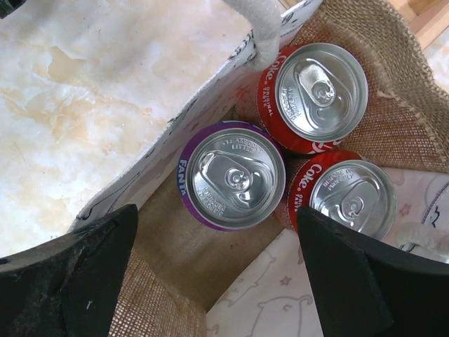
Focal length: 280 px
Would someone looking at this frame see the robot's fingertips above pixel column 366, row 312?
Yes.

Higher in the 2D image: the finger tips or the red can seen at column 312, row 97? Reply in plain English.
The red can seen at column 312, row 97 is higher in the 2D image.

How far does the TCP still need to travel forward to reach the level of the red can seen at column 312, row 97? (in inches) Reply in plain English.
The remaining forward travel before the fingers are even with the red can seen at column 312, row 97 is 1.7 inches.

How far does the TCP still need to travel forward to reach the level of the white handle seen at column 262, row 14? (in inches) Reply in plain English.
The remaining forward travel before the fingers are even with the white handle seen at column 262, row 14 is 0.8 inches.

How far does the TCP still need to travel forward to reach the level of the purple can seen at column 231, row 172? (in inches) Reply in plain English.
The remaining forward travel before the fingers are even with the purple can seen at column 231, row 172 is 0.5 inches.

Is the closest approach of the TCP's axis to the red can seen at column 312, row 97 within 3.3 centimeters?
No.

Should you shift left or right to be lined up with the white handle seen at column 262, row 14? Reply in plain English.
With respect to the fingers, the white handle seen at column 262, row 14 is located on the right.

